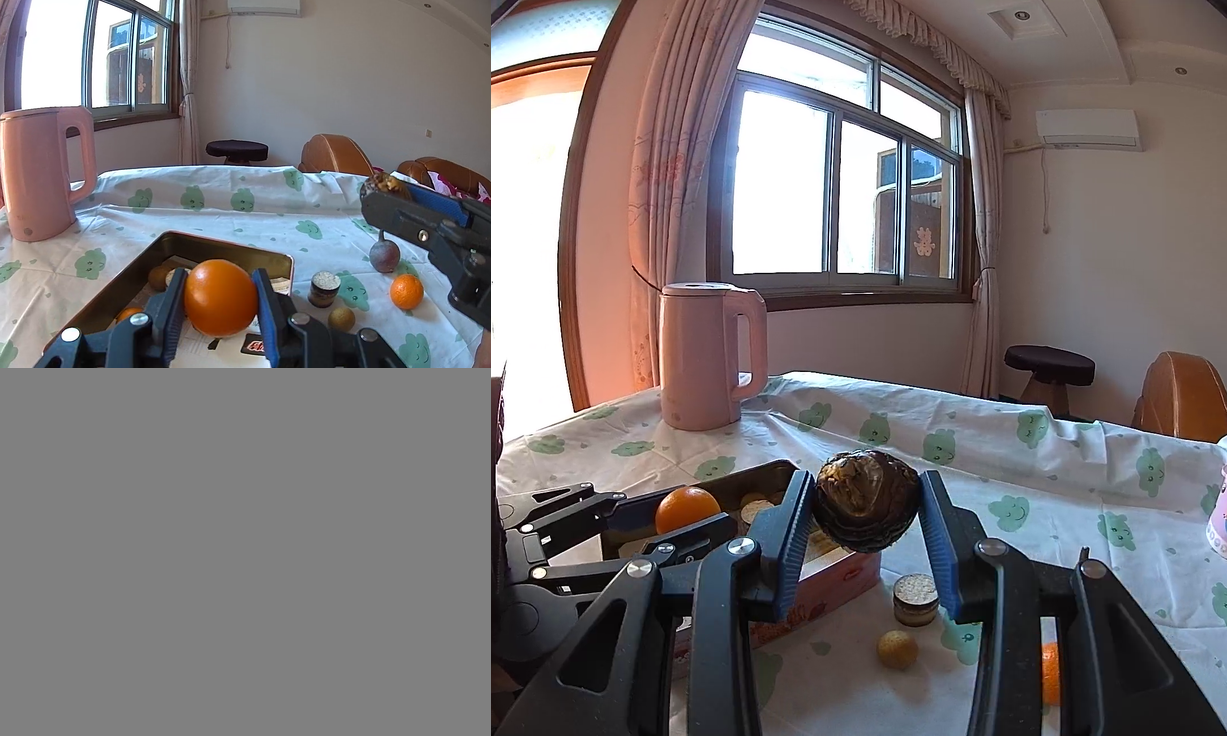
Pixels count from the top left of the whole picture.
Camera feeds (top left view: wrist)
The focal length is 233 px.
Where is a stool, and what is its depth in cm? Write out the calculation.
Position in the image: (237, 150)
Opposite edges: (205, 151), (268, 154)
Span in pixels = √((268 − 205)² + (154 − 151)²) = 63 px
Physical span ≈ 58.1 cm
Depth = focal length × physical span / span in pixels = 233 × 58.1 / 63 = 214.9 cm
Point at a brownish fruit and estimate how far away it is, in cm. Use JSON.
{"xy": [158, 277], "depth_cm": 22.6}
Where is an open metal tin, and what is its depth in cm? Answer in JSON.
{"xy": [227, 245], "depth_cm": 25.0}
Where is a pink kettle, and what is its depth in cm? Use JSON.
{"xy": [40, 173], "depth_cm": 28.3}
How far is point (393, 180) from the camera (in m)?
0.098
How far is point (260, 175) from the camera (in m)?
0.458
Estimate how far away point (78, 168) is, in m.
1.153
